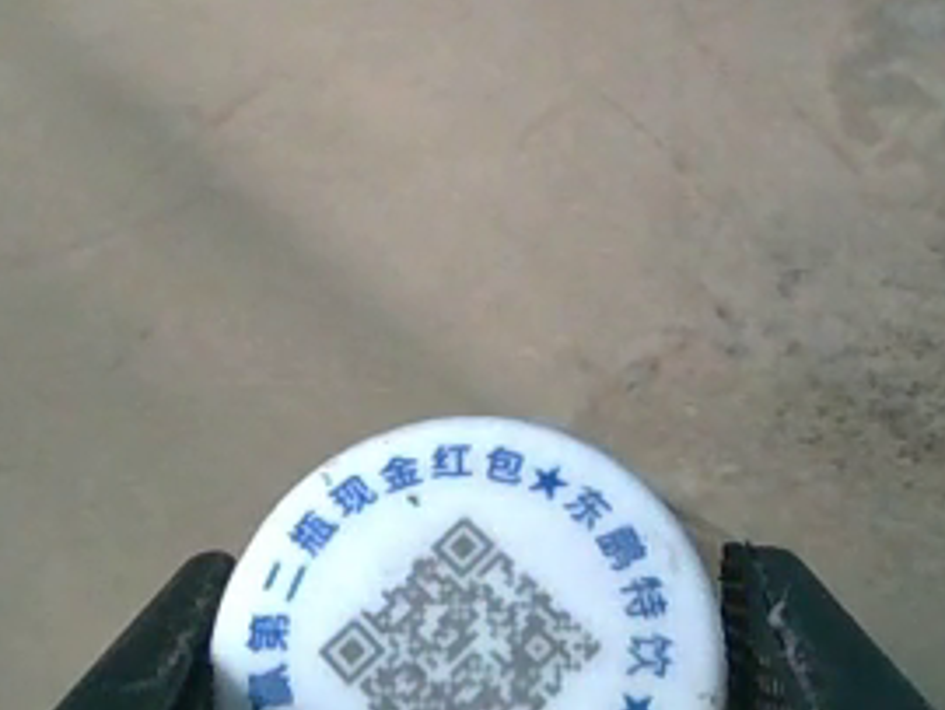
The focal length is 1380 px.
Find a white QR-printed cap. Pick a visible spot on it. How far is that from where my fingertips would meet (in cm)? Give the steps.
Where the fingertips would meet: at (494, 623), depth ~ 9.6 cm
White QR-printed cap: at (467, 634), depth ~ 7.7 cm
Forward = object depth - fingertip depth = 7.7 - 9.6 = -1.9 cm
Right of the fingertips ~ -0.2 cm
Down from the fingertips ~ -0.6 cm
Distance = sqrt(forward**2 + right**2 + down**2) = sqrt((-1.9)**2 + (-0.2)**2 + (-0.6)**2) = 2.0 cm
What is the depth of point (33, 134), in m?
0.35
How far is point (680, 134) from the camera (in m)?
0.34
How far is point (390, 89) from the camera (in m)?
0.35
